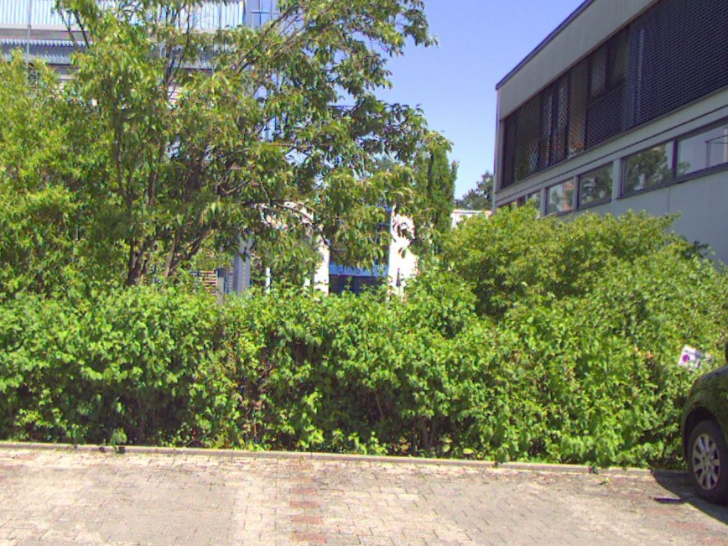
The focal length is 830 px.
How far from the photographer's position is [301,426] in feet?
25.0

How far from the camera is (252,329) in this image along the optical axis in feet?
25.4

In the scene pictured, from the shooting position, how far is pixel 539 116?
90.7ft

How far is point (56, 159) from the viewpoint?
8519 millimetres

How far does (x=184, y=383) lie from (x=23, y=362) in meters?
1.51

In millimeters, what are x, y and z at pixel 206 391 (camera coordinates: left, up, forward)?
(1431, -1038, 7383)

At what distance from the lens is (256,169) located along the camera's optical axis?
9.89 metres

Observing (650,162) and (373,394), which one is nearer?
(373,394)

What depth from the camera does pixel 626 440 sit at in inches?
315

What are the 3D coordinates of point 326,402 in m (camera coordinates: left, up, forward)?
(0.36, -1.15, 7.71)

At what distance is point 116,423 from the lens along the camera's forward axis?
7718 millimetres

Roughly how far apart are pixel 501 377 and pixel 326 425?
168 cm

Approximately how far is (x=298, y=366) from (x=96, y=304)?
6.37 ft

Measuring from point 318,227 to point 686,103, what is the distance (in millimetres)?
10649

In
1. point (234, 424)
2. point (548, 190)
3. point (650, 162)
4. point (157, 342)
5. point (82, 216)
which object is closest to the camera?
point (157, 342)

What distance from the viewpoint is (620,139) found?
20.9 m

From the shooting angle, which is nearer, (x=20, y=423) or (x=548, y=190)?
(x=20, y=423)

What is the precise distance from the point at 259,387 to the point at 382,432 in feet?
4.00

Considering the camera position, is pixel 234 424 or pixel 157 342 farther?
pixel 234 424

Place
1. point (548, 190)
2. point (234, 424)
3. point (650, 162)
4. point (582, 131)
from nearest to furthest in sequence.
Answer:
1. point (234, 424)
2. point (650, 162)
3. point (582, 131)
4. point (548, 190)

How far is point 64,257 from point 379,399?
3.68m

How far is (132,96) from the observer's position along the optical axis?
7.73 m

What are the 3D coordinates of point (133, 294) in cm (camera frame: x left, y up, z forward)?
(208, -19, 723)
